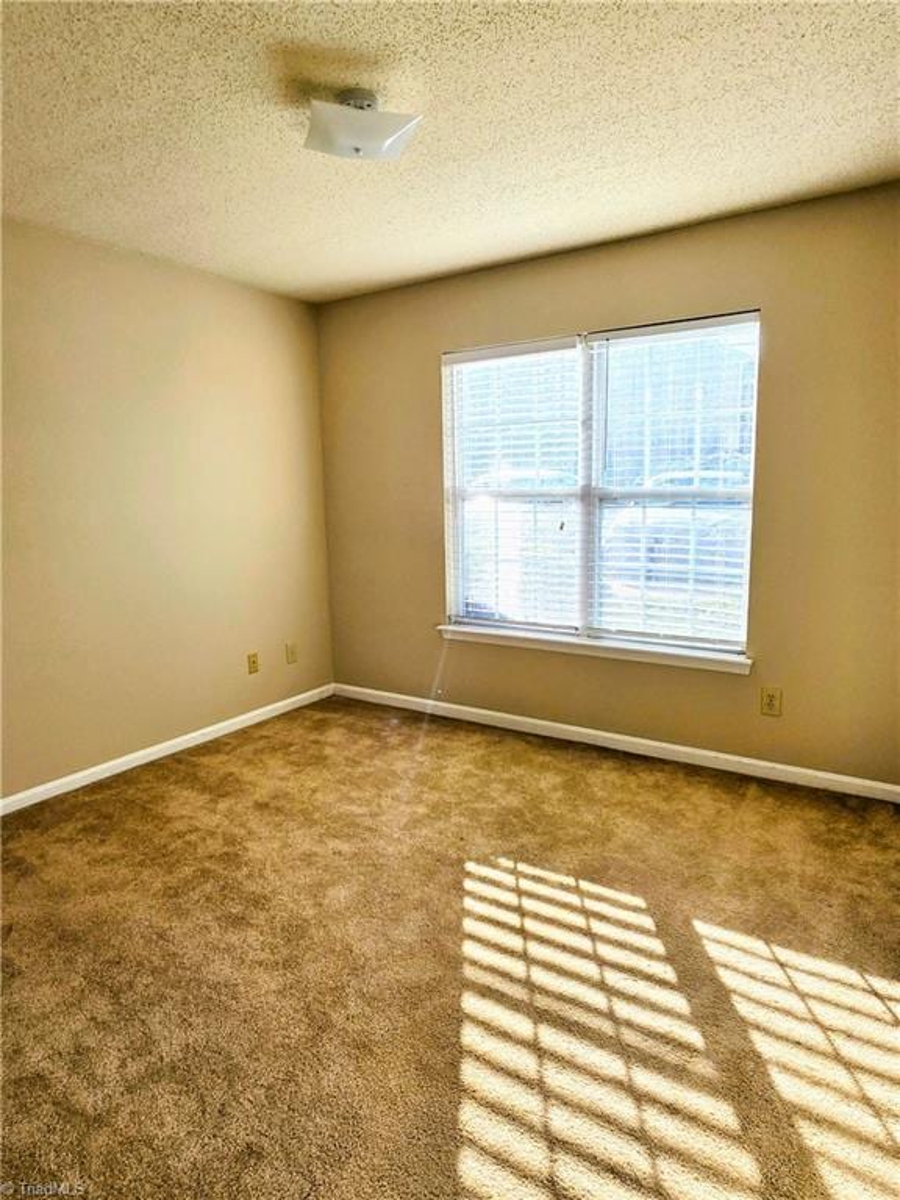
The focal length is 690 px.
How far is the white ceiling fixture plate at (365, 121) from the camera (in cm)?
194.0
